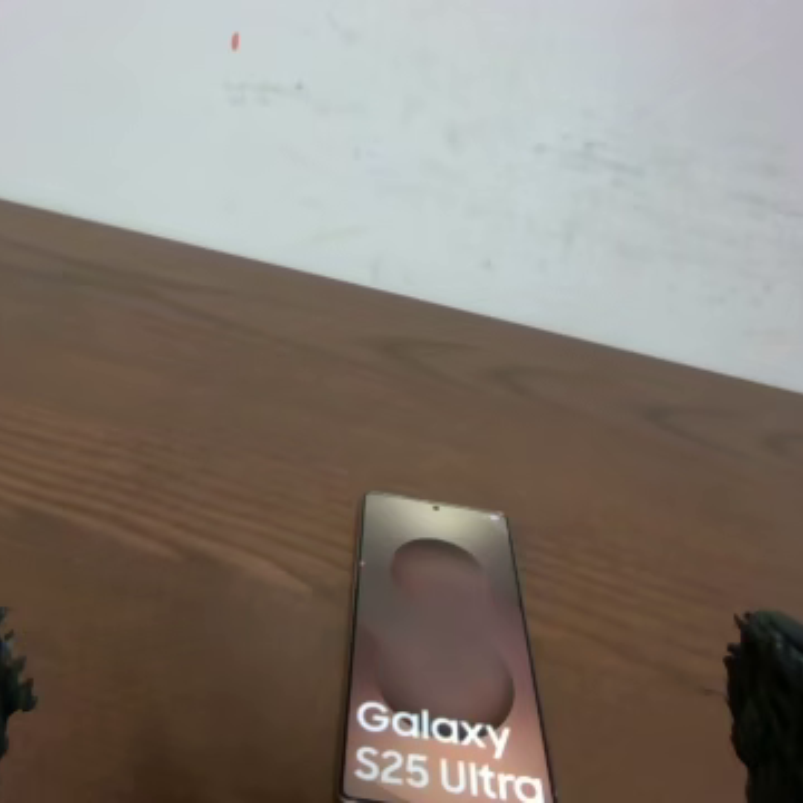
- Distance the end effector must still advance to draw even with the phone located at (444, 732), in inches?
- 4.4 inches.
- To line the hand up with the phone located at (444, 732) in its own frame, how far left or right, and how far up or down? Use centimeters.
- 3.4 centimeters right and 15.1 centimeters down.
